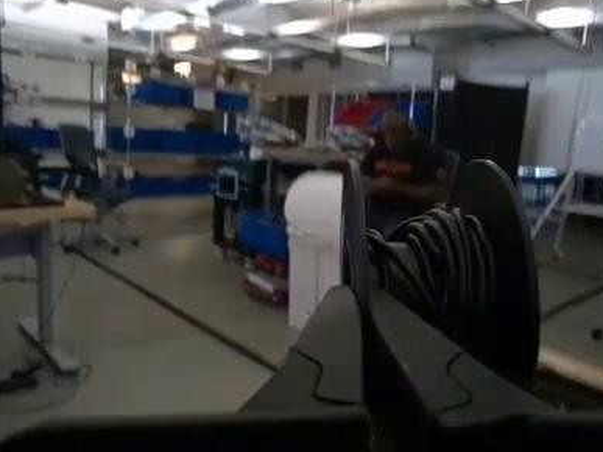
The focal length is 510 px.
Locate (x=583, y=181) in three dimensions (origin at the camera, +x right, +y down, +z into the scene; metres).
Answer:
(2.351, -0.369, 4.070)

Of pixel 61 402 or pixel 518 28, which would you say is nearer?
pixel 61 402

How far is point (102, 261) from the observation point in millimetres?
4174

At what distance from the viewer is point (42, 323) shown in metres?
2.466

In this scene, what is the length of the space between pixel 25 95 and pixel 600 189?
17.946 feet

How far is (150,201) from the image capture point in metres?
5.481

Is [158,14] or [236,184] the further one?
[158,14]

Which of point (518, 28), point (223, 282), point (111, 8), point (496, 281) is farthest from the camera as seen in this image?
point (111, 8)

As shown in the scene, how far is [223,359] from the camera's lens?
2530 mm

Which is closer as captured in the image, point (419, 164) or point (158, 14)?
point (419, 164)

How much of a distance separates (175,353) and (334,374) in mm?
2651

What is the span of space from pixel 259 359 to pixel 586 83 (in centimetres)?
343.3

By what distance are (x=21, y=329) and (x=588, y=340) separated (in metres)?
3.106

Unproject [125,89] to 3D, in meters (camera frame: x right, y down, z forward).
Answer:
(-1.883, -1.463, 5.488)

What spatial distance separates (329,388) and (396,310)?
3.1 centimetres

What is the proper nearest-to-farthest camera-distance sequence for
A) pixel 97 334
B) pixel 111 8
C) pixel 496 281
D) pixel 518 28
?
pixel 496 281
pixel 97 334
pixel 518 28
pixel 111 8

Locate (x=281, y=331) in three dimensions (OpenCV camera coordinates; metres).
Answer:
(-0.113, 0.606, 2.917)

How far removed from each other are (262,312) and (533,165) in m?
2.751

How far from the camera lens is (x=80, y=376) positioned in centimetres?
228.2

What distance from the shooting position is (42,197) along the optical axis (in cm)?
227.5

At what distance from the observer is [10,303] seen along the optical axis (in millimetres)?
3061

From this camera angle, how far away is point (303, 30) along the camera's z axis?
5.645 metres

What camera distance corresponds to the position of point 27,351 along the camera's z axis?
2.442 meters
